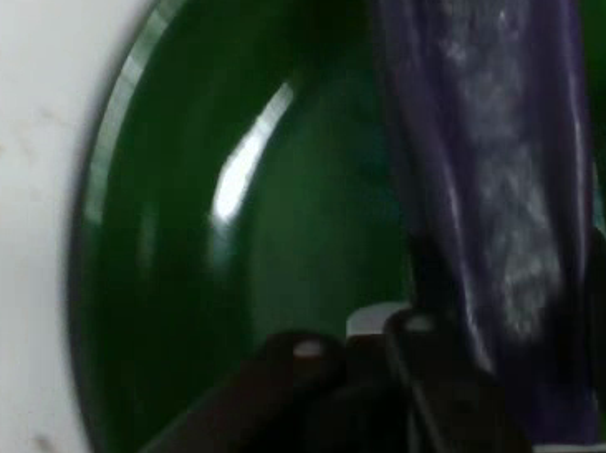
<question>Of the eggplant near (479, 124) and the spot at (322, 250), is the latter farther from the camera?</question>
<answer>Yes.</answer>
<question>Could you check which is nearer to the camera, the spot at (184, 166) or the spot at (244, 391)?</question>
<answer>The spot at (244, 391).</answer>
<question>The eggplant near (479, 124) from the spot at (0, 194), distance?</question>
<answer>About 5.8 inches.</answer>
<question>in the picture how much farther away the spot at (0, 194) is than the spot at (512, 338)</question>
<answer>About 3.8 inches.</answer>
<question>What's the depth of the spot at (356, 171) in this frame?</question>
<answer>About 10.0 inches.</answer>
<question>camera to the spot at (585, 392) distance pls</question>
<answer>About 6.9 inches.</answer>
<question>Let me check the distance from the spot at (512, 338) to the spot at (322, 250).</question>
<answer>About 3.5 inches.</answer>
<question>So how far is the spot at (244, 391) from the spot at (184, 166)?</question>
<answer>About 4.7 inches.</answer>
